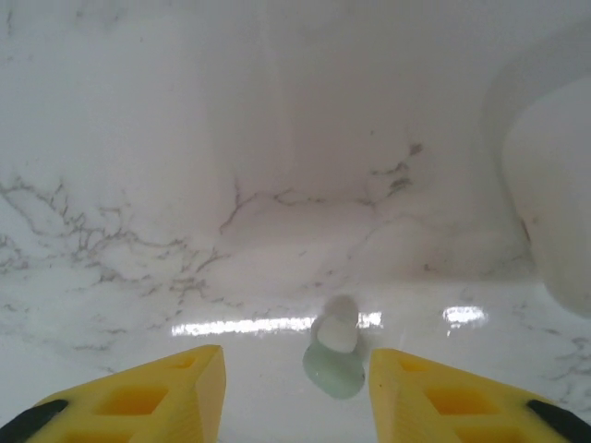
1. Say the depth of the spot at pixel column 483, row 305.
approximately 110 millimeters
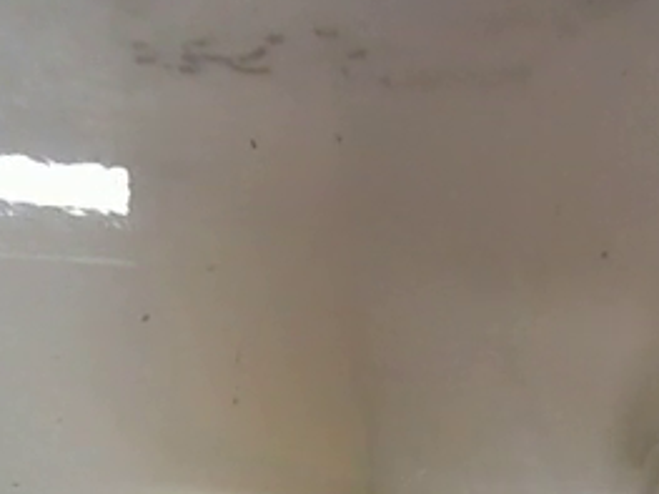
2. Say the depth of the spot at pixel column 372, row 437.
approximately 97 millimeters
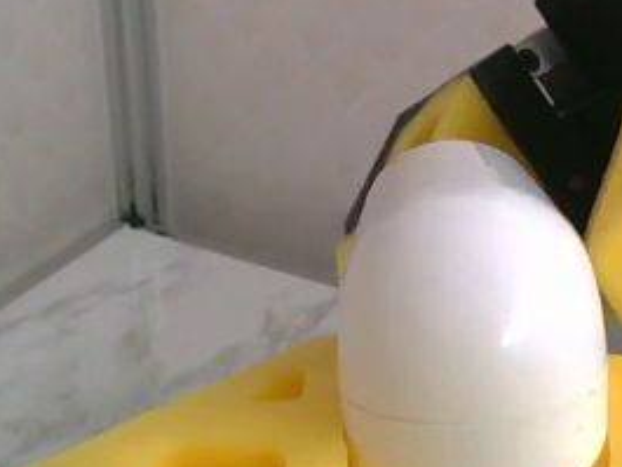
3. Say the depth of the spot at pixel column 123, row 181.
approximately 926 millimeters
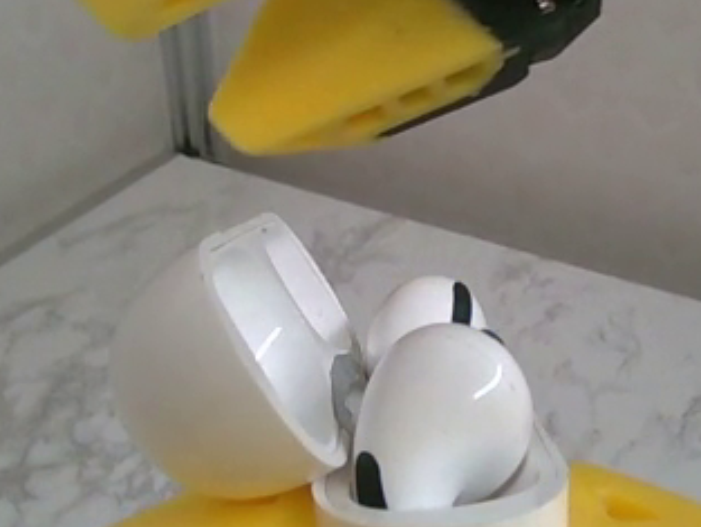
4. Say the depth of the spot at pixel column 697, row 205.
approximately 686 millimeters
